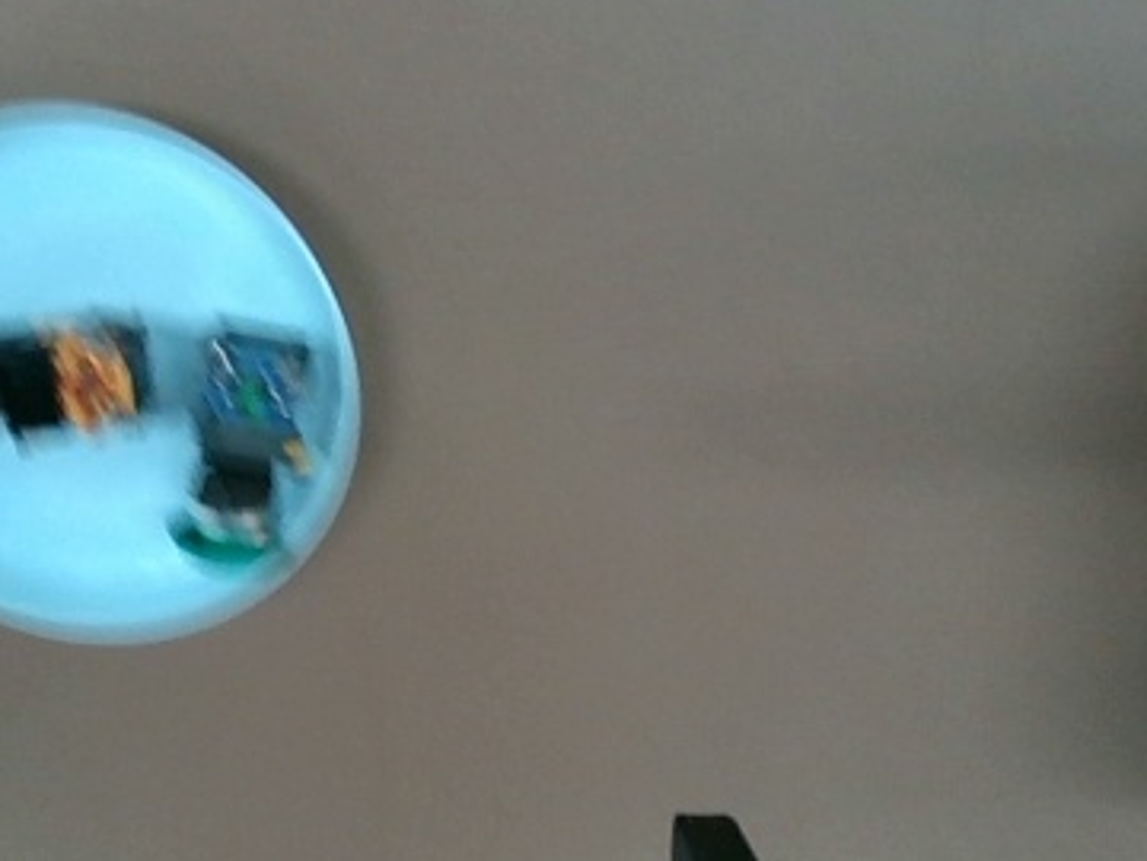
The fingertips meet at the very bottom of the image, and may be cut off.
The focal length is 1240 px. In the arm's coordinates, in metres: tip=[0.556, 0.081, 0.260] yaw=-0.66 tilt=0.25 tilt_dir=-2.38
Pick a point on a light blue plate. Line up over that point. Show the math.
Light blue plate: at (11, 218)
Where the gripper would land: (391, 296)
Gap right in the image ≈ -0.127 m
Gap up in the image ≈ 0.030 m
Image right, in the arm's axes = (cos(yaw), sin(yaw)) = (cos(-0.66), sin(-0.66)) = (0.790, -0.613)
Image up, in the arm's axes = (-sin(yaw), cos(yaw)) = (0.613, 0.790)
Move = gap right × image right + gap up × image up = -0.127 × (0.790, -0.613) + 0.030 × (0.613, 0.790) = (-0.082, 0.102) m
Goal = tip + move = (0.556, 0.081) + (-0.082, 0.102) = (0.474, 0.183) m
Length of the move = √((-0.082)² + 0.102²) = 0.131 m
Lined up to begin with (within 0.02 m)? 0.131 ≥ 0.02, so no
